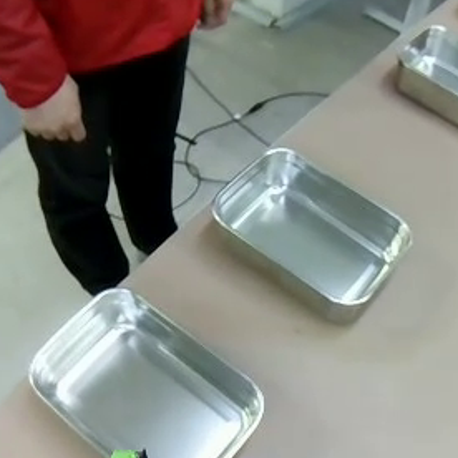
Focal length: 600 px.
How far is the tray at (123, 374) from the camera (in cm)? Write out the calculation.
True size ≈ 12.8 cm
Edges: (100, 449), (189, 336)
Size in the image = √((189 - 100)² + (449 - 336)²) = 144 px
Distance from the camera = focal length × true size / size in the image = 600 × 12.8 / 144 = 53.3 cm
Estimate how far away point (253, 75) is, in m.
2.08
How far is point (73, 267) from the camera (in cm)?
139.5
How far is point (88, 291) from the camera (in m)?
1.50
